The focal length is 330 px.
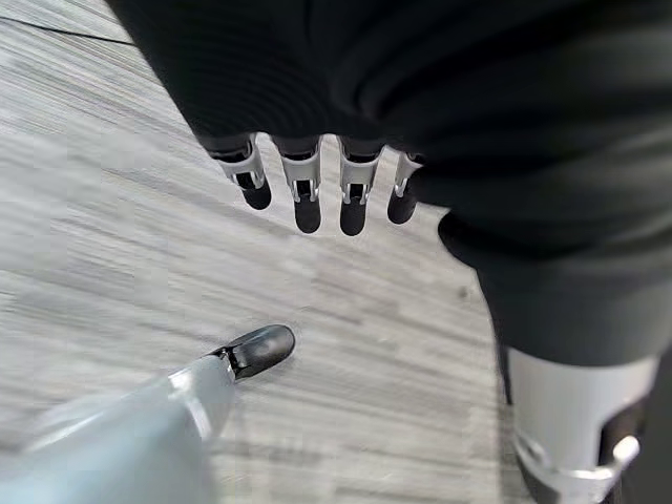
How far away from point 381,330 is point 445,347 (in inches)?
7.91

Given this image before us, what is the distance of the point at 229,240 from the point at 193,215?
0.257ft

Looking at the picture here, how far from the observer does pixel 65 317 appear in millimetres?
487

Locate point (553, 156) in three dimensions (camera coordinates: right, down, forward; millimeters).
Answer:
(31, -17, 47)

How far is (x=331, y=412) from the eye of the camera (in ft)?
2.050

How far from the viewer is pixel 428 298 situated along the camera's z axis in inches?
33.28

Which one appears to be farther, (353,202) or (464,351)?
(464,351)

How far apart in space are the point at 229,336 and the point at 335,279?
251 millimetres

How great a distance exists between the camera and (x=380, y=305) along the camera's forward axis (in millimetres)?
758

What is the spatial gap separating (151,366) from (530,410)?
573mm

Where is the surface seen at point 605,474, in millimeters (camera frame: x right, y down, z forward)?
(55, 42, 66)

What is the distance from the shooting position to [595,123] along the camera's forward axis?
4.3 centimetres

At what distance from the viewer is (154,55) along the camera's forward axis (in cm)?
6.2

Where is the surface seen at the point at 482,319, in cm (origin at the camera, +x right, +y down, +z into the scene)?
(41.1, 13.9, 93.5)

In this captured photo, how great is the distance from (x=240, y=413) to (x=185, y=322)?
0.593 feet

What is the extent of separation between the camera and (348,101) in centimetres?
6.3

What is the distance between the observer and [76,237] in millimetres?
524

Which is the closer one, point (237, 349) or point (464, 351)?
point (237, 349)

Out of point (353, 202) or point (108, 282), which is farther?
point (108, 282)

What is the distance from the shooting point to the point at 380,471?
2.084ft

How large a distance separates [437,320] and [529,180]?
0.828 m

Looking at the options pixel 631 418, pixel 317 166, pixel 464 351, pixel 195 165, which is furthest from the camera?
pixel 464 351

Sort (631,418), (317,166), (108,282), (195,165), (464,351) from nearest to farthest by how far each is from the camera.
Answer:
(631,418) < (317,166) < (108,282) < (195,165) < (464,351)
